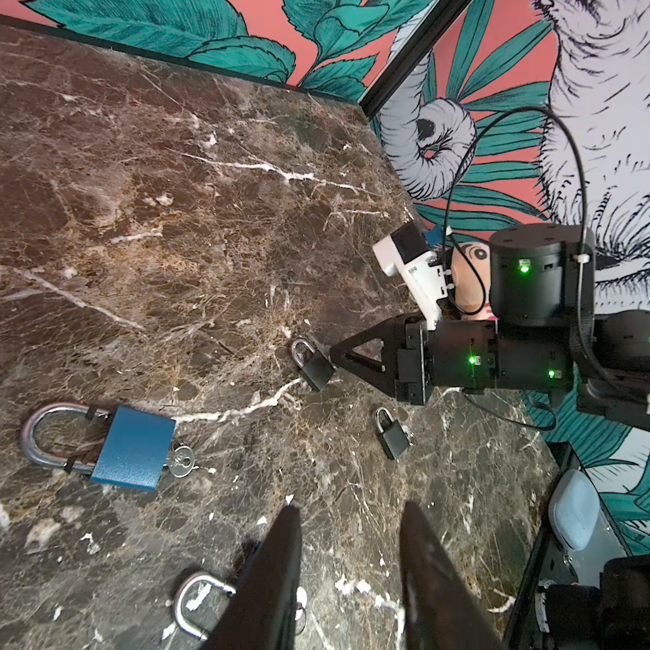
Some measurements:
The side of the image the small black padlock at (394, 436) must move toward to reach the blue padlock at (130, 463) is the left.
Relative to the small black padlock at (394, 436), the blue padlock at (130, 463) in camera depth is closer.
